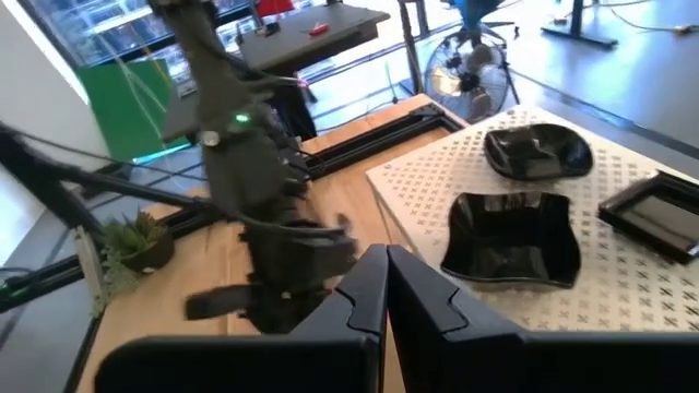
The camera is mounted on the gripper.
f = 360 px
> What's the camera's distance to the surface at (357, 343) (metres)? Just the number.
0.035
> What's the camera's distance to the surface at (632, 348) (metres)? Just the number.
0.035
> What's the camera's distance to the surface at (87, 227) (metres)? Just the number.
0.646
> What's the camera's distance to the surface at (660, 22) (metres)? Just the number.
2.704
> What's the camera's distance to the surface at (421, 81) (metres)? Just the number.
2.735
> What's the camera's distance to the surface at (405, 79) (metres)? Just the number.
3.226
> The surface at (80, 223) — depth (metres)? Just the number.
0.641
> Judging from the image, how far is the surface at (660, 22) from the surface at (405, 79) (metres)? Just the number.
1.981
